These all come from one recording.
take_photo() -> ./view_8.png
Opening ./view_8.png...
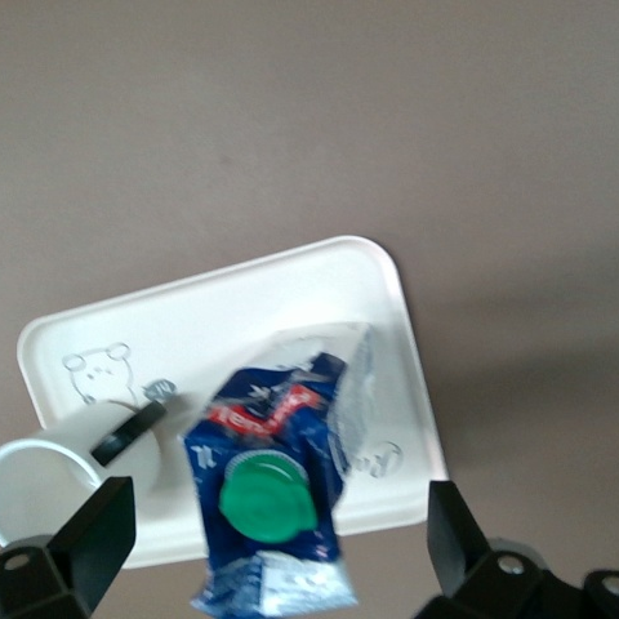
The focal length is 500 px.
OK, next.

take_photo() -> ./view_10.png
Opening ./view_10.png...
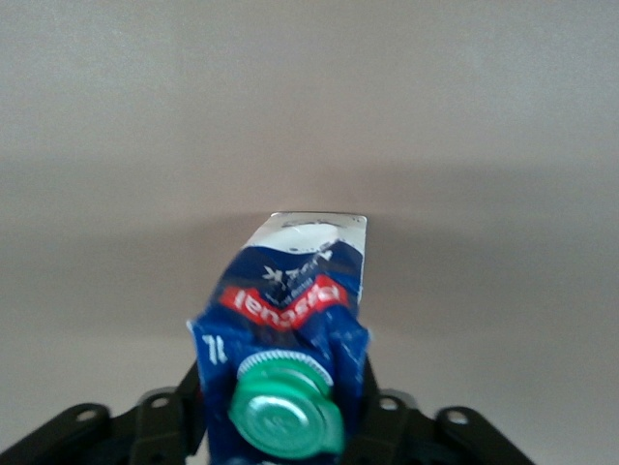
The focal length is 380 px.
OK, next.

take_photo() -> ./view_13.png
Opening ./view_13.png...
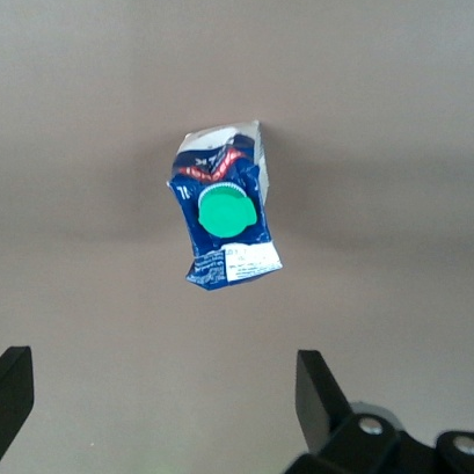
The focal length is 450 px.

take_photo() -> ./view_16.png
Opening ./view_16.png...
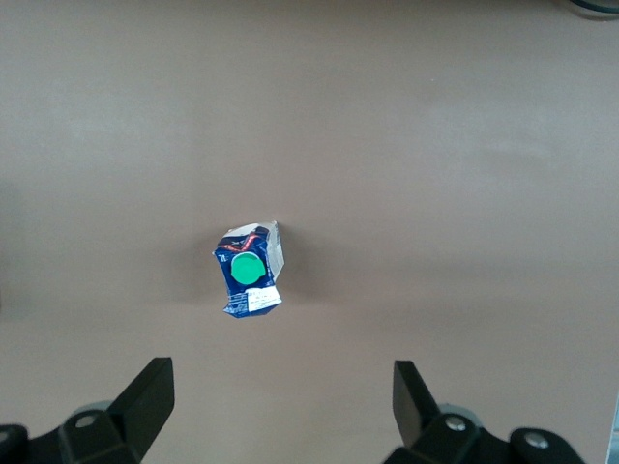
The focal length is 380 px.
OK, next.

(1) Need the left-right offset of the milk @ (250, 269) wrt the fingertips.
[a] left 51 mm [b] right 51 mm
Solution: a
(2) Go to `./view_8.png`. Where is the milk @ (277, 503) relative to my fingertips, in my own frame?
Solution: Left 4 mm, down 10 mm and forward 11 mm.
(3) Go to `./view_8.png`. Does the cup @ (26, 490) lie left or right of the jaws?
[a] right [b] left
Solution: b
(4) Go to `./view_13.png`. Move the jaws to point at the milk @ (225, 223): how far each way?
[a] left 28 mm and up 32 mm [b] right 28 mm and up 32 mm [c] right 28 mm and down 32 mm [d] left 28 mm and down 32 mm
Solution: b
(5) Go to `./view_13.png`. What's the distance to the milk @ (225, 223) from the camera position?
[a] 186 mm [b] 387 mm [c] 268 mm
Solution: c
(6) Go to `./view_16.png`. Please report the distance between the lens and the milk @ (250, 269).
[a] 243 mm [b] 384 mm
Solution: b
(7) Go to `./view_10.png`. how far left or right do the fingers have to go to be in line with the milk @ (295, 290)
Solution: Right 4 mm.
